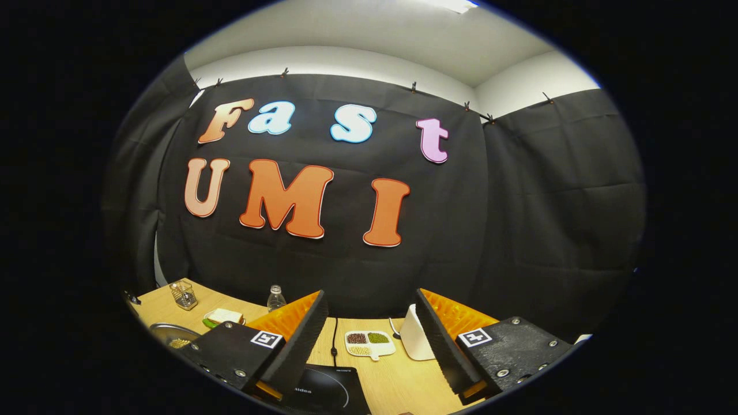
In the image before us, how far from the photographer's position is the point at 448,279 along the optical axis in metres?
0.724

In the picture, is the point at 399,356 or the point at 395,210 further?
the point at 395,210

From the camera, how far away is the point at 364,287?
0.649 metres

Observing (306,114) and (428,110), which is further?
(428,110)

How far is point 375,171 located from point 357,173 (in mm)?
66

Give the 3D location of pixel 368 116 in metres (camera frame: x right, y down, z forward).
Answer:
(0.011, -0.530, 0.698)

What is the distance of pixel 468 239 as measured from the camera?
758 millimetres

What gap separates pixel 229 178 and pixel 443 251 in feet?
3.048

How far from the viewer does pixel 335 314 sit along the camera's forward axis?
62.7 centimetres

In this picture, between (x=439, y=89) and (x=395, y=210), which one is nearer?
(x=395, y=210)

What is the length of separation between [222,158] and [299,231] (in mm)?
513

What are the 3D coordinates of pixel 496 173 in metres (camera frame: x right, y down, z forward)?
(0.706, -0.315, 0.815)

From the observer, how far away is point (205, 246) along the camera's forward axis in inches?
22.37

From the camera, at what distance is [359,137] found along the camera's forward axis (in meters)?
0.682

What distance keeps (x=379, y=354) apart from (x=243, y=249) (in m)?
0.597

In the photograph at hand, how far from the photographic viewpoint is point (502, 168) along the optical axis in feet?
2.585

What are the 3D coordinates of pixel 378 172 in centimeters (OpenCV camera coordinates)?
(4.8, -22.5, 68.2)

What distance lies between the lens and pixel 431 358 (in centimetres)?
32.9

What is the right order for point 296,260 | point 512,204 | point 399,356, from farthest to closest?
point 512,204 > point 296,260 > point 399,356

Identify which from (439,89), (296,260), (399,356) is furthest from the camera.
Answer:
(439,89)

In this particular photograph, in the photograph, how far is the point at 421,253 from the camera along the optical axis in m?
0.700

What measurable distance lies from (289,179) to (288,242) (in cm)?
25.3

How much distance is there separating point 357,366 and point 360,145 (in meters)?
0.805
